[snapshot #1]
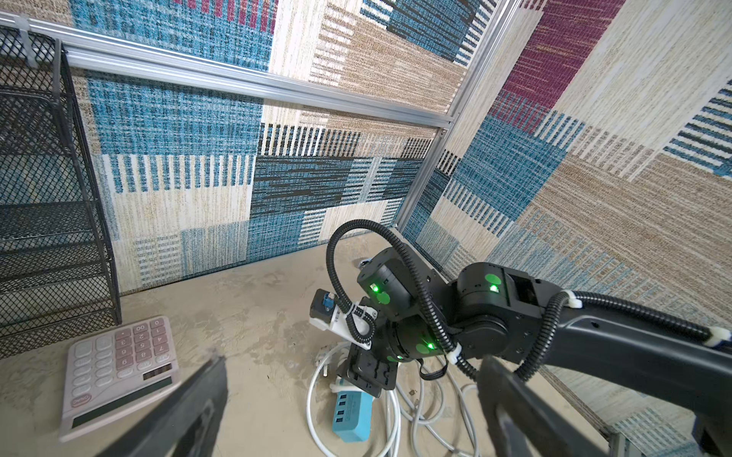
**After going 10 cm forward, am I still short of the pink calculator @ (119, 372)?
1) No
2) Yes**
2)

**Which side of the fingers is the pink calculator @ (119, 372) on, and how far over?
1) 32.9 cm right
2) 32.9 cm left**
2)

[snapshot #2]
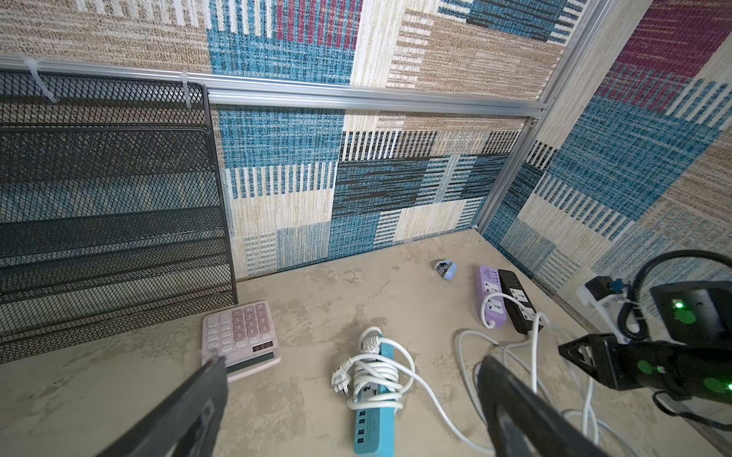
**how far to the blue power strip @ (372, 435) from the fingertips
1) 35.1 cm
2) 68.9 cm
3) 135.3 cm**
1)

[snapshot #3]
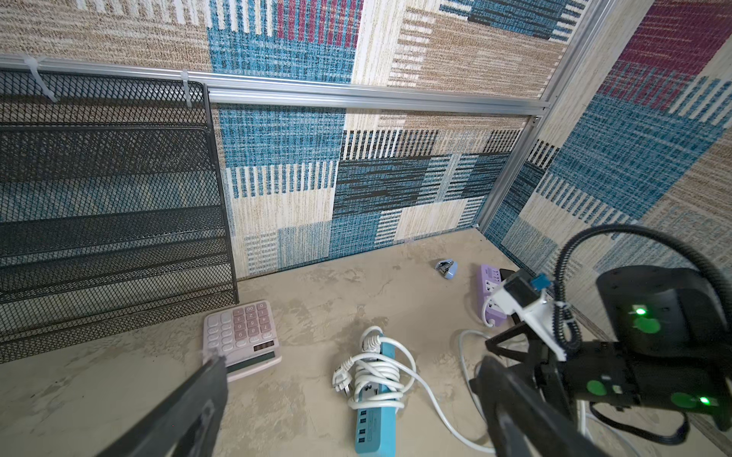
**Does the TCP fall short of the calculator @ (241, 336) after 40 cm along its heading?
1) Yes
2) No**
2)

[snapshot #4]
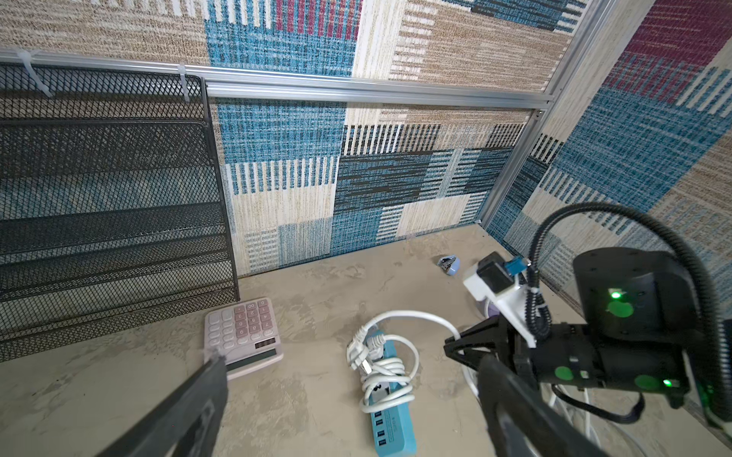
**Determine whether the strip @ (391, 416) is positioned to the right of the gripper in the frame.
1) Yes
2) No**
1)

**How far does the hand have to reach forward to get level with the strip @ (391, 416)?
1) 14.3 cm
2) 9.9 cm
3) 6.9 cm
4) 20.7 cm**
1)

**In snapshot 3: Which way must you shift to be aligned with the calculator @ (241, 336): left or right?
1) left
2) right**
1)

